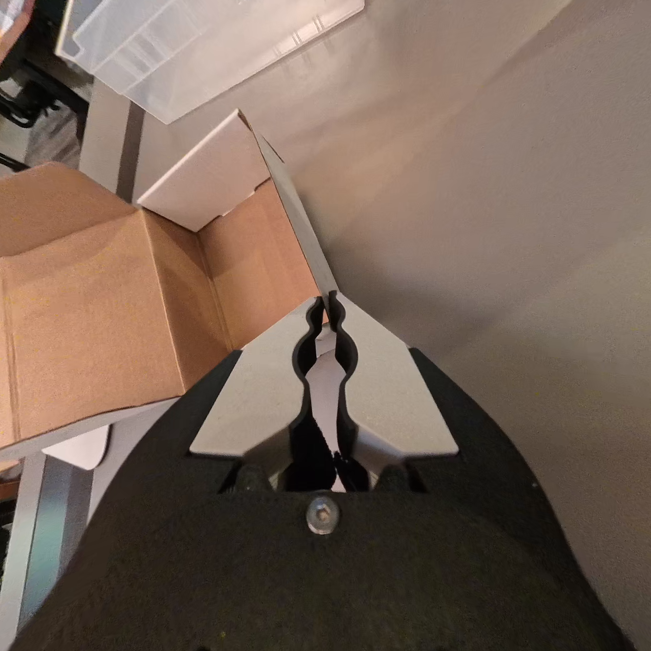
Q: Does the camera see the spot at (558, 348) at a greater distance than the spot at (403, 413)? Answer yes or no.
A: Yes.
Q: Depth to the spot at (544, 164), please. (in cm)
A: 14.8 cm.
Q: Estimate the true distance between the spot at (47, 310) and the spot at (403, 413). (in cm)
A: 23.6 cm.
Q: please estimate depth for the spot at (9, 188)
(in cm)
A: 15.8 cm.
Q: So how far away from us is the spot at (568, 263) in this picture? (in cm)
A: 13.6 cm.
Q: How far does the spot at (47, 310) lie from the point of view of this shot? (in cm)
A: 18.2 cm.
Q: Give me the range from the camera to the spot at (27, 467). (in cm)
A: 36.5 cm.
